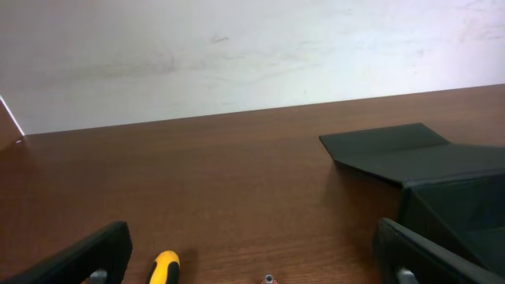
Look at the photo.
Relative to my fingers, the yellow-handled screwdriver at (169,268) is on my left.
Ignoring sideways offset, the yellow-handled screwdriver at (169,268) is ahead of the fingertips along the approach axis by 9.3 cm.
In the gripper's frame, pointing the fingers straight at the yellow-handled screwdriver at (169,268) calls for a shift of 7.9 cm left and 14.1 cm down.
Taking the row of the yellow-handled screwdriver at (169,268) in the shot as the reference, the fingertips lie above it.
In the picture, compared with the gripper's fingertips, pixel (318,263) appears lower.
